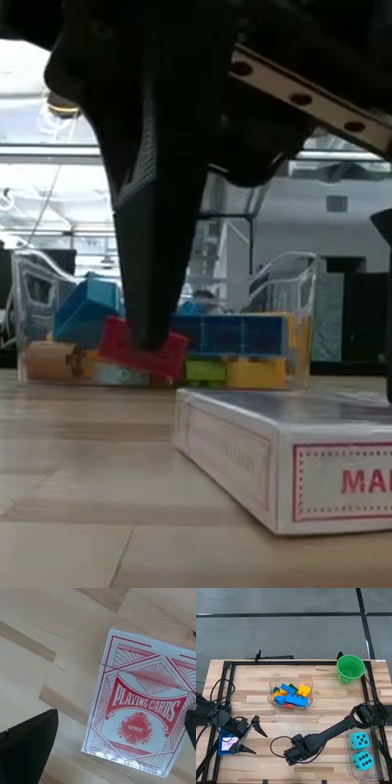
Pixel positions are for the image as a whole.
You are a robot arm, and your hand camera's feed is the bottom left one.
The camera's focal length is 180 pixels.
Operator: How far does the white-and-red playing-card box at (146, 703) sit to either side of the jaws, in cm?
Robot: Right by 1.4 cm
